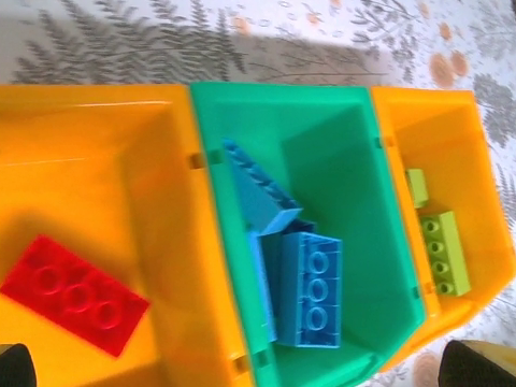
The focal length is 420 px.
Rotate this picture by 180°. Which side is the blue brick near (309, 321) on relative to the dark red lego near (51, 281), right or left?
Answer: left
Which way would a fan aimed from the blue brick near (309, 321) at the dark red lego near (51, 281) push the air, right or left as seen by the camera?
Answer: left
